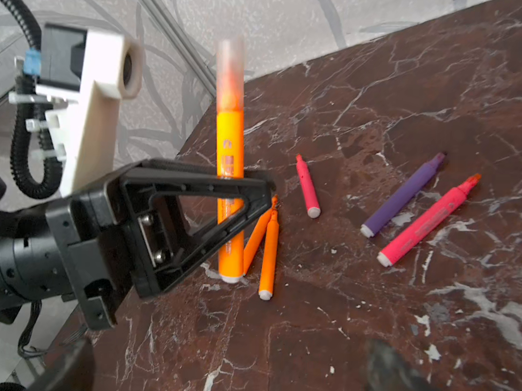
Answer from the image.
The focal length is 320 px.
<question>If the purple pen at pixel (400, 198) and the pink pen at pixel (308, 190) traded places, would the purple pen at pixel (400, 198) end up to the left or right of the pink pen at pixel (308, 190)?
1. right 2. left</question>
<answer>2</answer>
<question>If the orange pen at pixel (267, 277) stays put and the smaller red-pink pen at pixel (416, 231) is nudged so they separate, which way is the smaller red-pink pen at pixel (416, 231) nudged, right or left, as the camera sees it?
1. right 2. left</question>
<answer>1</answer>
<question>If the photo is revealed on screen with a downward wipe, which of the pink pen at pixel (308, 190) or the orange pen at pixel (267, 277) shows up first?
1. the pink pen 2. the orange pen</question>
<answer>1</answer>
<question>From the viewpoint of someone looking back toward the camera, is the orange pen at pixel (267, 277) left of the smaller red-pink pen at pixel (416, 231)?
1. yes 2. no</question>
<answer>2</answer>
